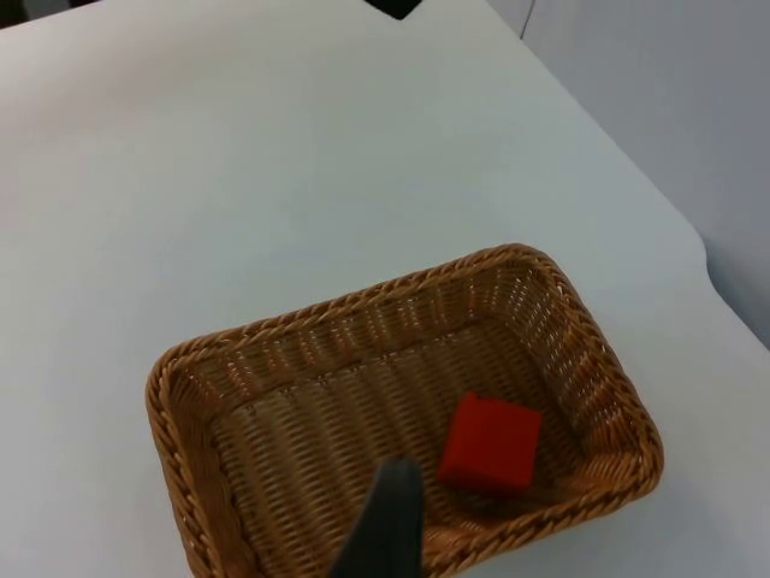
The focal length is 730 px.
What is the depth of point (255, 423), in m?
0.494
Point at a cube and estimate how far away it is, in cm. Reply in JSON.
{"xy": [486, 443], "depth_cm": 45.1}
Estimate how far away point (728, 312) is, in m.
0.605
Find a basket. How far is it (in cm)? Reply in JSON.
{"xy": [361, 301], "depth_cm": 48.8}
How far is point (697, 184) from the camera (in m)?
0.614
